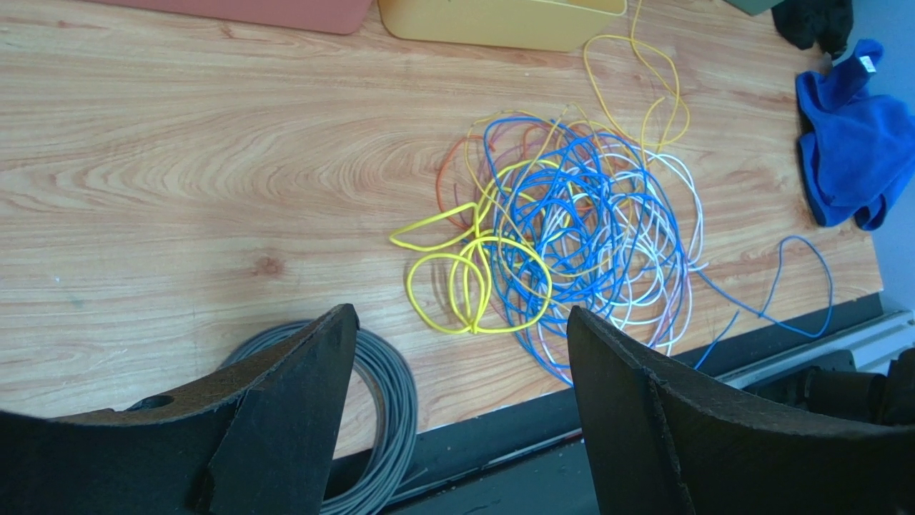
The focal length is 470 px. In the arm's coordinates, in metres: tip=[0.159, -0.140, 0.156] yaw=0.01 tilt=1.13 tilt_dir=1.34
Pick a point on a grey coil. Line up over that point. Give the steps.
Grey coil: at (382, 386)
Where the gripper would land: (349, 335)
Error right in the picture ≈ 0.020 m
Error up in the picture ≈ -0.029 m
Picture right, in the arm's axes = (cos(yaw), sin(yaw)) = (cos(0.01), sin(0.01)) = (1.000, 0.010)
Picture up, in the arm's axes = (-sin(yaw), cos(yaw)) = (-0.010, 1.000)
Move = error right × picture right + error up × picture up = 0.020 × (1.000, 0.010) + (-0.029) × (-0.010, 1.000) = (0.020, -0.029) m
Goal = tip + move = (0.159, -0.140) + (0.020, -0.029) = (0.179, -0.169) m
Distance to move = √(0.020² + (-0.029)²) = 0.035 m
Lined up before moving (within 0.02 m)? 0.035 ≥ 0.02, so no
